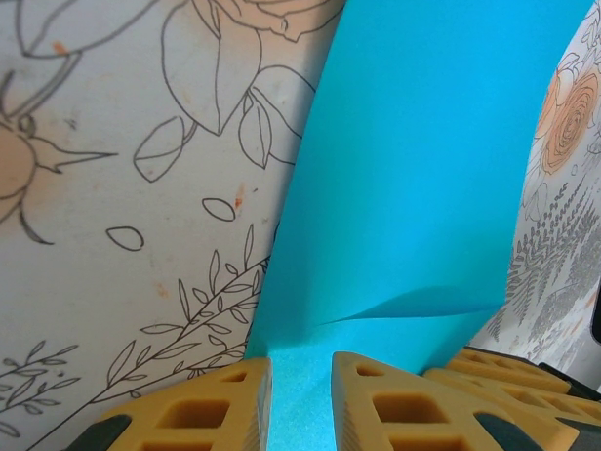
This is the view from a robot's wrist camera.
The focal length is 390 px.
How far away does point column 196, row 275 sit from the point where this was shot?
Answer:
roughly 68 millimetres
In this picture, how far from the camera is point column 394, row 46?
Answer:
roughly 74 millimetres
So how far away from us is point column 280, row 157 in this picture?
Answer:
roughly 69 millimetres
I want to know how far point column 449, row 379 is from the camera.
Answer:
roughly 116 millimetres
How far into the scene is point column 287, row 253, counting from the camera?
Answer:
roughly 80 millimetres
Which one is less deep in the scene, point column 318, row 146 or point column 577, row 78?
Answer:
point column 318, row 146
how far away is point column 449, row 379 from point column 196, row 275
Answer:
roughly 88 millimetres
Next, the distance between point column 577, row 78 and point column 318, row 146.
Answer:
roughly 118 millimetres
